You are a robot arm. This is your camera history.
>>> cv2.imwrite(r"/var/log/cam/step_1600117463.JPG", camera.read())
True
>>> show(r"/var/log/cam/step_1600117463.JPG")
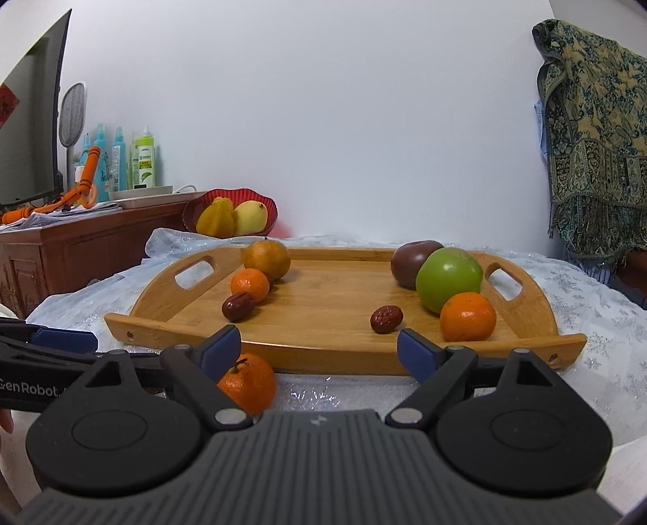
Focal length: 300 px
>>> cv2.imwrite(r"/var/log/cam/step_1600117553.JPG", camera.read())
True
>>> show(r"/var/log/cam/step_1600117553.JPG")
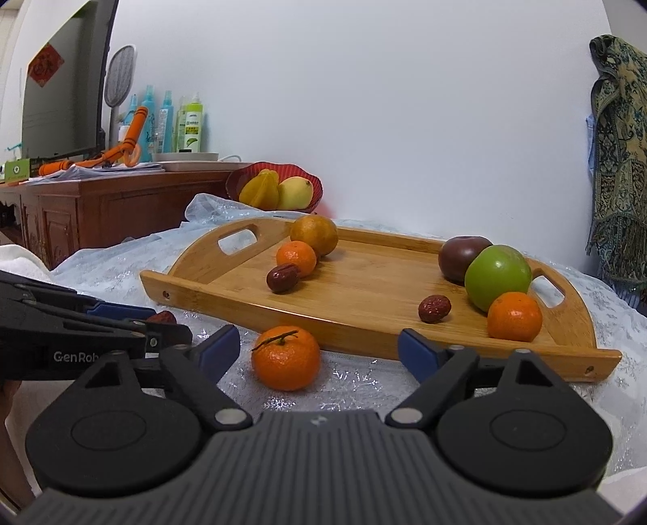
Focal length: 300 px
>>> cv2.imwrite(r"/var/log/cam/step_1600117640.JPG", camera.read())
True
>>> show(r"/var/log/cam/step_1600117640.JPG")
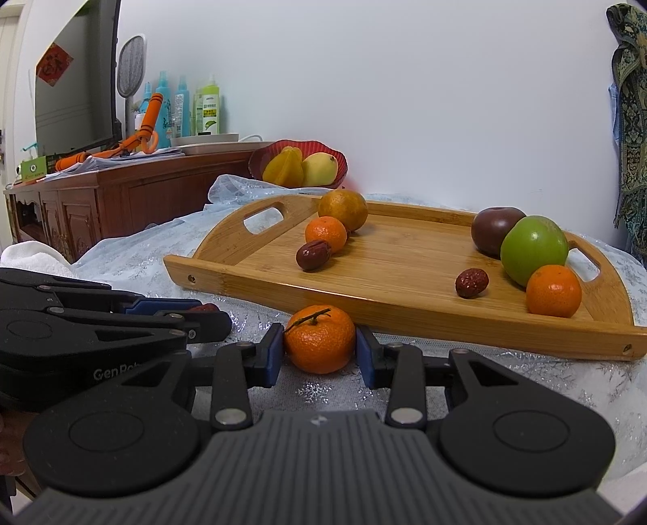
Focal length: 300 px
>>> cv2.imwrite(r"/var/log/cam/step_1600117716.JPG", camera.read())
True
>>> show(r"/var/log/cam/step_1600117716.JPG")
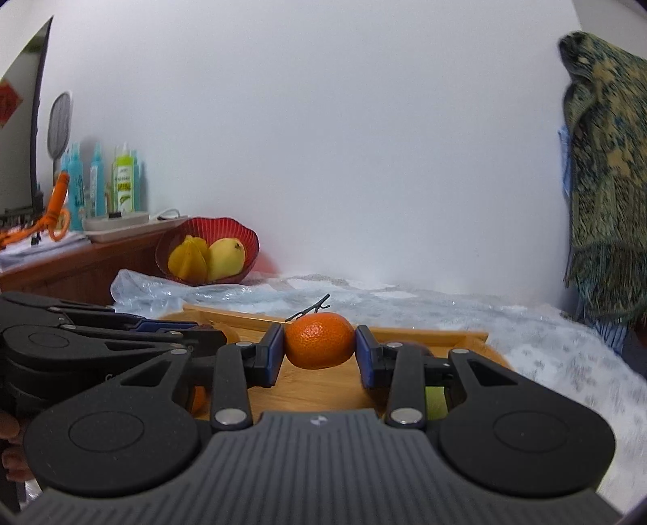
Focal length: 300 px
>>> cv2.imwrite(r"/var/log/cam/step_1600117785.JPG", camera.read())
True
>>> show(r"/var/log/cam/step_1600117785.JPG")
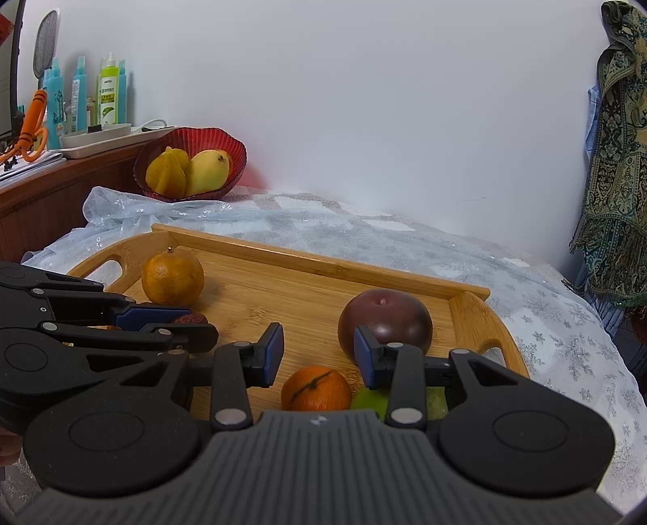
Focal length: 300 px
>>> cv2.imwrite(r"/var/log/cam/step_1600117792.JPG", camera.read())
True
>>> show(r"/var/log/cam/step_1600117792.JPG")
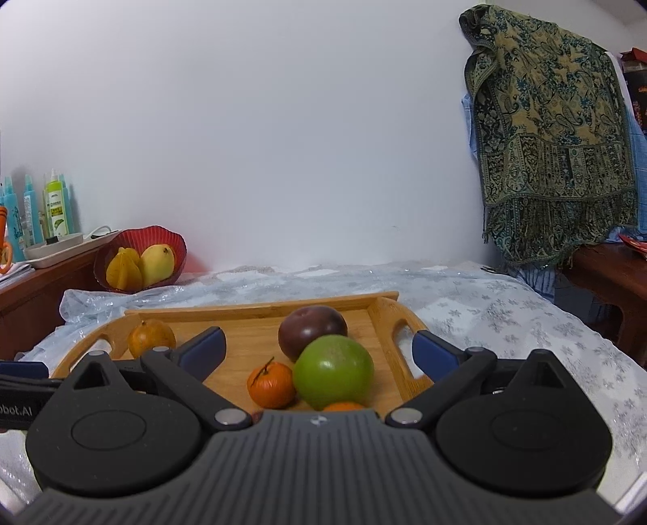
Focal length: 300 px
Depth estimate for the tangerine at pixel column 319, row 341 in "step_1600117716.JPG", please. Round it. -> 5 inches
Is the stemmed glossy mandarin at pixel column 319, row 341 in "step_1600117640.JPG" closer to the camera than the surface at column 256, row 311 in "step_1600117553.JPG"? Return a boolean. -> True
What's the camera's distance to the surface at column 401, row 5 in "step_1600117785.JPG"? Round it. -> 16 inches
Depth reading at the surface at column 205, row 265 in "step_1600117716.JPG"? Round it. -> 20 inches
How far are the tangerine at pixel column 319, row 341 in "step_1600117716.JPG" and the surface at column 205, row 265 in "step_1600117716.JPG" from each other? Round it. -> 17 inches
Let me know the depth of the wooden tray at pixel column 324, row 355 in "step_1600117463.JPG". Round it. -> 7 inches
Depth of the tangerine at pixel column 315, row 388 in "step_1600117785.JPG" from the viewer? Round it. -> 6 inches
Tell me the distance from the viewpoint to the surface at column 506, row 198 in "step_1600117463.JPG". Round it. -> 25 inches
